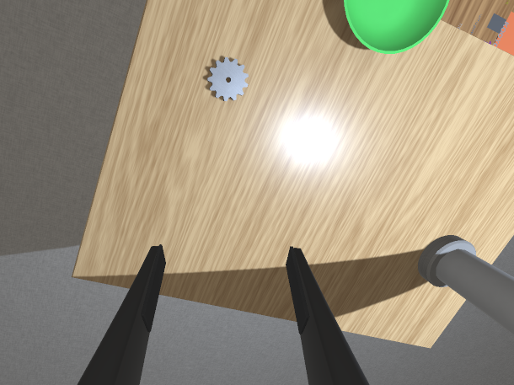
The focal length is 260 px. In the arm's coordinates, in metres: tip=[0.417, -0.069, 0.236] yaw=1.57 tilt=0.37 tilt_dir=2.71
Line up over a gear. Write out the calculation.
Gear: at (233, 77)
Spot straight below the gripper: (197, 146)
Gap right in the picture ≈ 0.043 m
Gap up in the picture ≈ 0.080 m
Picture right, in the arm's axes = (cos(yaw), sin(yaw)) = (cos(1.57), sin(1.57)) = (0.001, 1.000)
Picture up, in the arm's axes = (-sin(yaw), cos(yaw)) = (-1.000, 0.001)
Move = gap right · picture right + gap up · picture up = 0.043 · (0.001, 1.000) + 0.080 · (-1.000, 0.001) = (-0.080, 0.043) m
Goal = tip + move = (0.417, -0.069) + (-0.080, 0.043) = (0.337, -0.026) m
Distance to move = √((-0.080)² + 0.043²) = 0.091 m
Lined up before the move (within 0.02 m)? 0.091 ≥ 0.02, so no
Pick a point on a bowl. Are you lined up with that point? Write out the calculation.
Bowl: at (394, 12)
Spot straight below the gripper: (197, 146)
Gap right in the picture ≈ 0.233 m
Gap up in the picture ≈ 0.154 m
Picture right, in the arm's axes = (cos(yaw), sin(yaw)) = (cos(1.57), sin(1.57)) = (0.001, 1.000)
Picture up, in the arm's axes = (-sin(yaw), cos(yaw)) = (-1.000, 0.001)
Move = gap right · picture right + gap up · picture up = 0.233 · (0.001, 1.000) + 0.154 · (-1.000, 0.001) = (-0.154, 0.233) m
Goal = tip + move = (0.417, -0.069) + (-0.154, 0.233) = (0.263, 0.164) m
Distance to move = √((-0.154)² + 0.233²) = 0.279 m
Lined up (within 0.02 m)? 0.279 ≥ 0.02, so no
